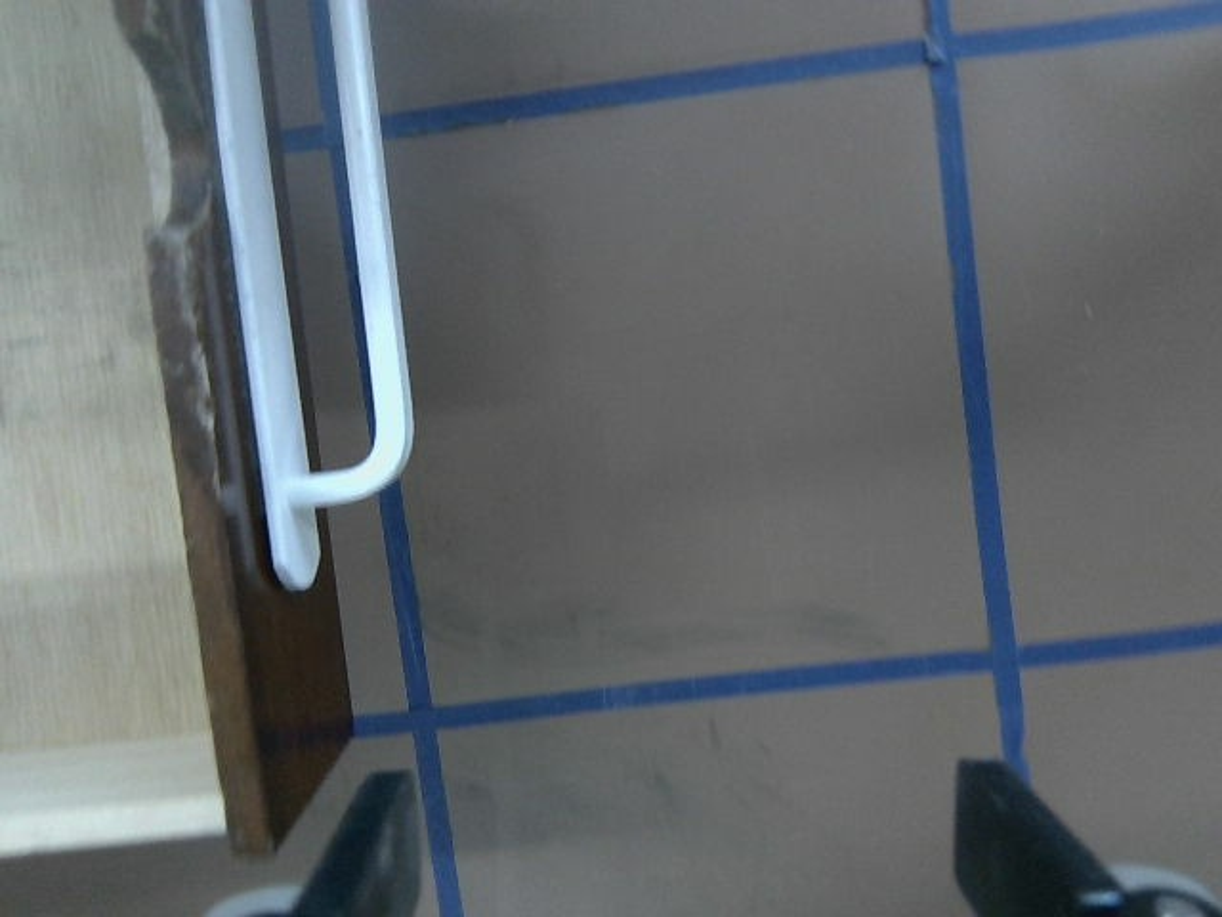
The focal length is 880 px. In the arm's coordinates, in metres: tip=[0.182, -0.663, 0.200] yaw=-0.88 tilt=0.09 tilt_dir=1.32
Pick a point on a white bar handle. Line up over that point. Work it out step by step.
White bar handle: pixel (294, 491)
Going straight down, the gripper lands at: (673, 593)
Offset right in the image ≈ -0.093 m
Offset up in the image ≈ 0.051 m
Image right, in the arm's axes = (cos(yaw), sin(yaw)) = (cos(-0.88), sin(-0.88)) = (0.637, -0.771)
Image up, in the arm's axes = (-sin(yaw), cos(yaw)) = (0.771, 0.637)
Move = offset right * image right + offset up * image up = -0.093 * (0.637, -0.771) + 0.051 * (0.771, 0.637) = (-0.020, 0.104) m
New position = tip + move = (0.182, -0.663) + (-0.020, 0.104) = (0.162, -0.559) m
Distance to move = sqrt((-0.020)^2 + 0.104^2) = 0.106 m
Lined up already (within 0.02 m)? 0.106 >= 0.02, so no
